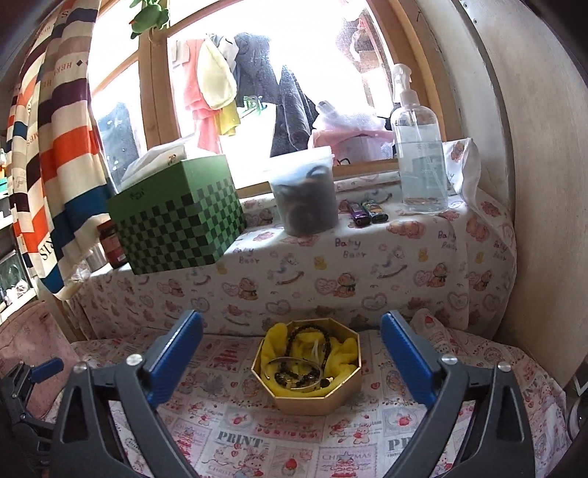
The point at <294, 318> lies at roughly 30.7 cm from the camera.
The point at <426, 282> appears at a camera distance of 25.9 cm.
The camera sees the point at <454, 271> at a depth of 23.4 cm.
